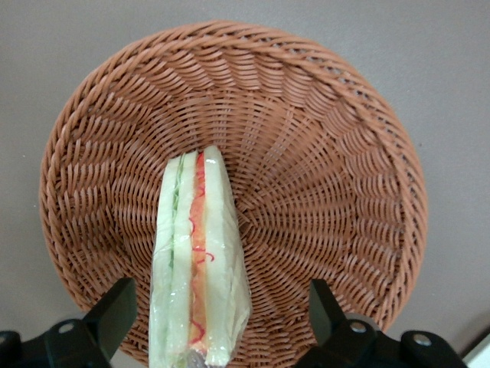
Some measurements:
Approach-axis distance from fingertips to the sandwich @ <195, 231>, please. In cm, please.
Approximately 3.9 cm.
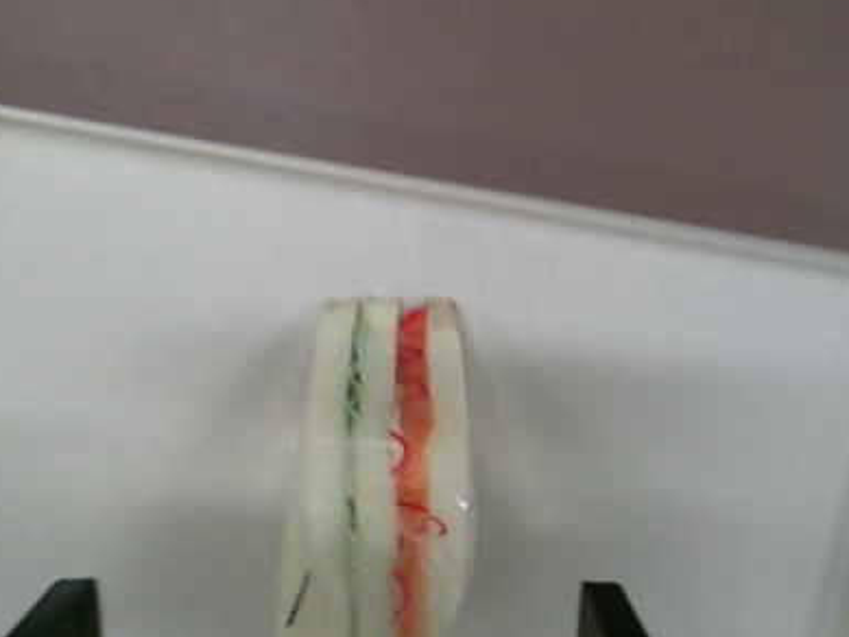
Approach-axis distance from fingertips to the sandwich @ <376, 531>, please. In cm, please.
Approximately 6.7 cm.
